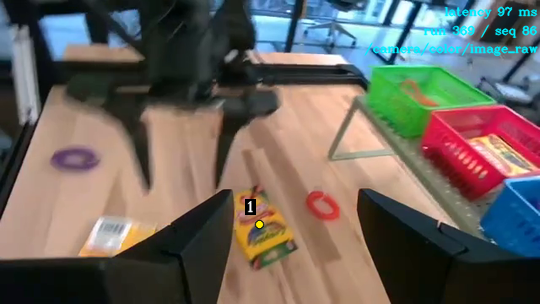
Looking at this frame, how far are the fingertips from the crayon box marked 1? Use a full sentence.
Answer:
Right now, the crayon box marked 1 is 28.3 cm from the gripper tips.
